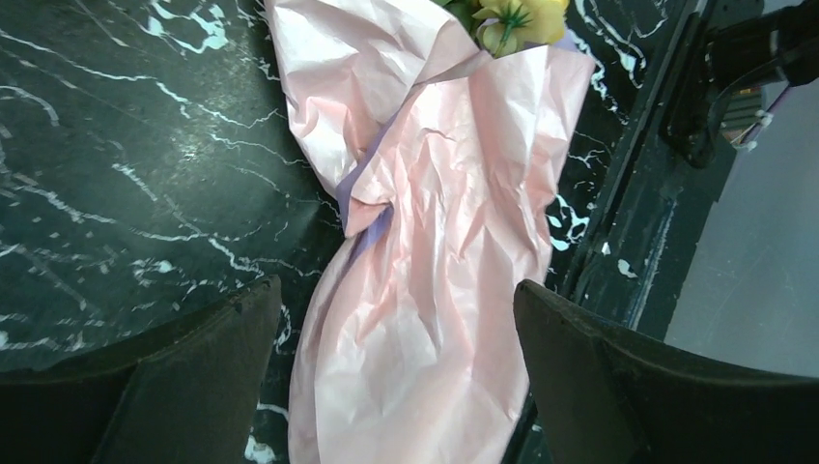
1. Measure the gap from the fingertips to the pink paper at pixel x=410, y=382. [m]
0.102 m
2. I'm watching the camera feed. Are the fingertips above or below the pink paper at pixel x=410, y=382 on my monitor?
above
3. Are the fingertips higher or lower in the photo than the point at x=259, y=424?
higher
